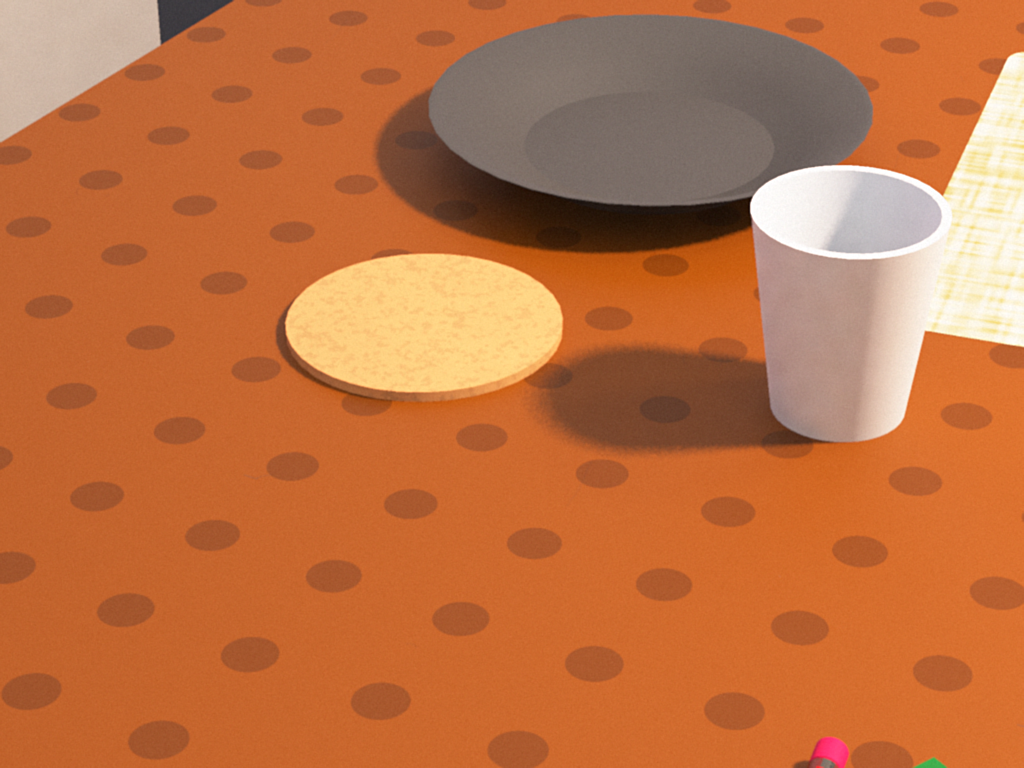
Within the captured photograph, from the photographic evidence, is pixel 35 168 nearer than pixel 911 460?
No

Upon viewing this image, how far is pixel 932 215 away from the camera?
90.3cm

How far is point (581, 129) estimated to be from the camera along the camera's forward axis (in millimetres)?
1118

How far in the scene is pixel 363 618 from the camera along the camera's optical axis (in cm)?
82.8

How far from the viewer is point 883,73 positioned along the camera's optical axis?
1175mm

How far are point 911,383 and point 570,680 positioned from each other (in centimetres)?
19.3

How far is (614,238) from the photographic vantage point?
1043 millimetres

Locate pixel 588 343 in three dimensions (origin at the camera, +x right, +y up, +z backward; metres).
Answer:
(0.028, 0.015, -0.973)

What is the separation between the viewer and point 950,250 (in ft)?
3.39

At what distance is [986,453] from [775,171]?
0.21 metres

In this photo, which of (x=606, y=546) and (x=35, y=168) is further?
(x=35, y=168)

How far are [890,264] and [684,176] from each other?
223 millimetres

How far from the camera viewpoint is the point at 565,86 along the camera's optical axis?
114.7cm

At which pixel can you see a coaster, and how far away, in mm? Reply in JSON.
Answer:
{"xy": [424, 327], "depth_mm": 976}

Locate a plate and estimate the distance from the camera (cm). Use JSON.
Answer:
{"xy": [649, 111], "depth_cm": 113.3}

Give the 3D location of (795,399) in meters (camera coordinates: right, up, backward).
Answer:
(0.098, -0.005, -0.911)

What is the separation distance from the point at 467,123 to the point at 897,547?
0.32 metres

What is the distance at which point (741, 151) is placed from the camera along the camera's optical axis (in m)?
1.10

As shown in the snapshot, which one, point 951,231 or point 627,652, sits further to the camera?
point 951,231
